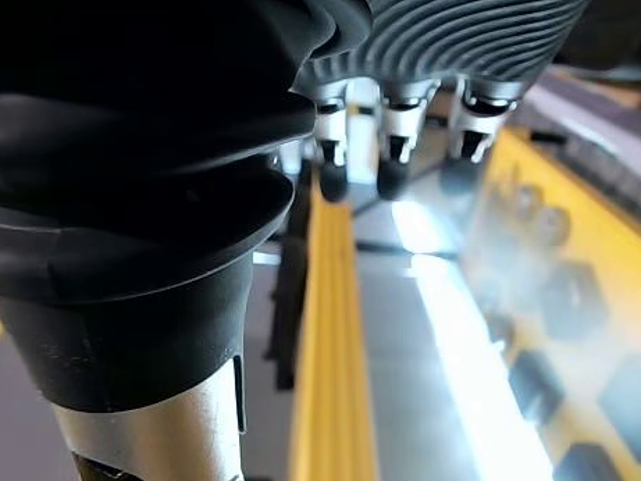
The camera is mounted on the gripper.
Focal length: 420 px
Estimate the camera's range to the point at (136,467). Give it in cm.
~7.8 cm
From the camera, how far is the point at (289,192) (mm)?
~73 mm
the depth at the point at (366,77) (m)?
~0.100 m
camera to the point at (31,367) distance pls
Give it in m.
~0.068 m
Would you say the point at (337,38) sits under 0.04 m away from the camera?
No
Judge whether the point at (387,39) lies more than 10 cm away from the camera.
No
